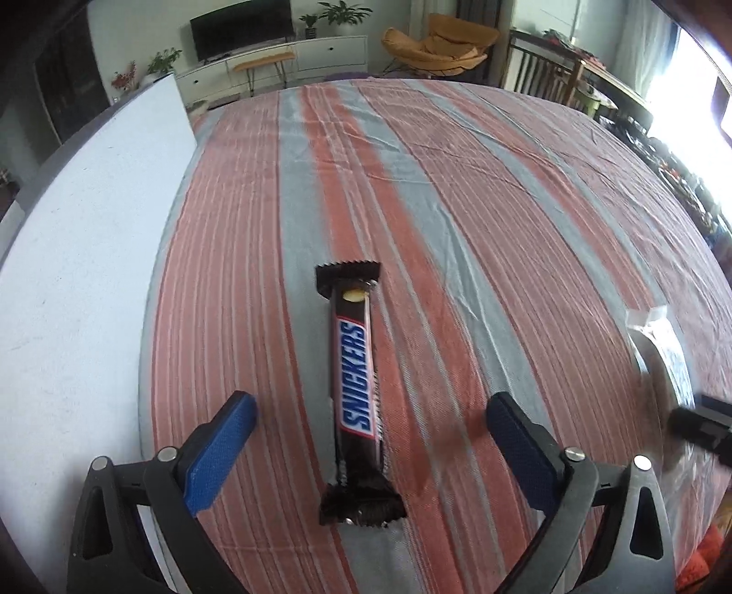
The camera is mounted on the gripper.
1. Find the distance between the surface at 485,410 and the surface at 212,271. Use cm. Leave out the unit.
16.2
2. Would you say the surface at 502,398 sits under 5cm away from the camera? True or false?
false
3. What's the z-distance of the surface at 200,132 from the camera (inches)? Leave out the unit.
9.8
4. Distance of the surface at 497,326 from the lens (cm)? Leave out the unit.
13.2
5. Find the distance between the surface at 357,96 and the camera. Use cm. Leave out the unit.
27.9
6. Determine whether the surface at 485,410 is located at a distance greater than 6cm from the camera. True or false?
true
